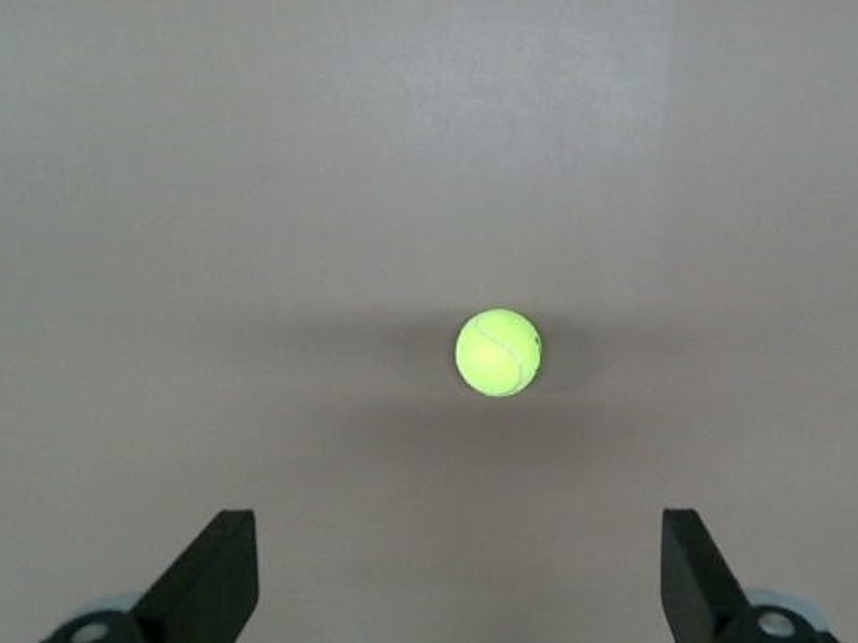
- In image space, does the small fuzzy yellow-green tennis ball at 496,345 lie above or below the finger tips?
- above
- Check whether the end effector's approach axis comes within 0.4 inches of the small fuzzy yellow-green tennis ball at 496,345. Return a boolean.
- false
